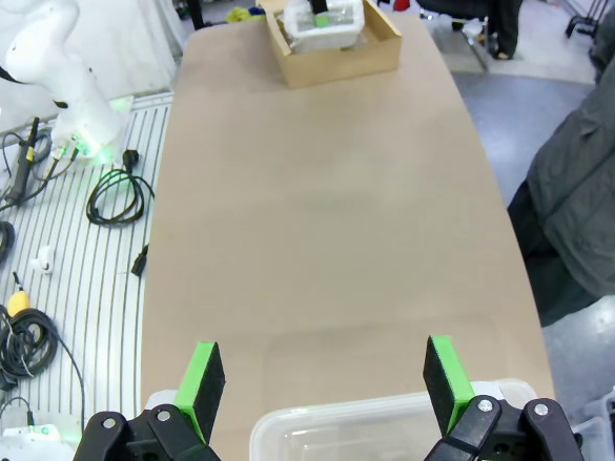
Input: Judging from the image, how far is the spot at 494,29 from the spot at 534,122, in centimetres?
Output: 72.4 cm
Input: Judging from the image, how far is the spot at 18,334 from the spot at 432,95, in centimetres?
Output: 99.8 cm
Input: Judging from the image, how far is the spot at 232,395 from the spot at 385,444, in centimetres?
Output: 21.3 cm
